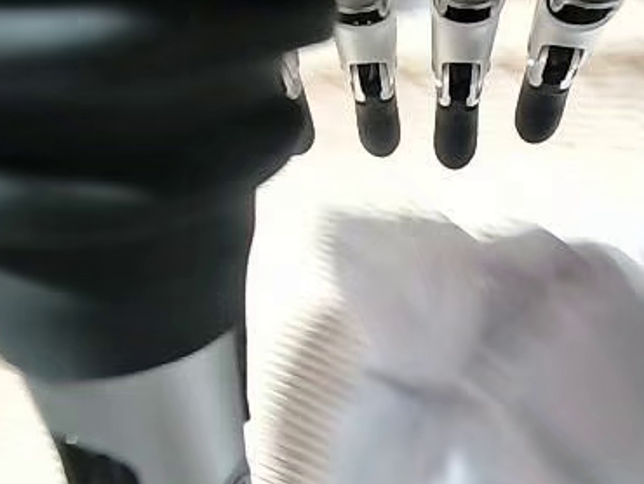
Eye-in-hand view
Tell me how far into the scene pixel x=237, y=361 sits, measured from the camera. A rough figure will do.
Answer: 3 in
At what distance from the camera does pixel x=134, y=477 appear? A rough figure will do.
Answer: 3 in
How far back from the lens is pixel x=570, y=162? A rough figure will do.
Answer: 10 in
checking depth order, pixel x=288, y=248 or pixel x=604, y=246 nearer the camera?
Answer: pixel x=604, y=246
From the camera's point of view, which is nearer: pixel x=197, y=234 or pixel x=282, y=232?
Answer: pixel x=197, y=234
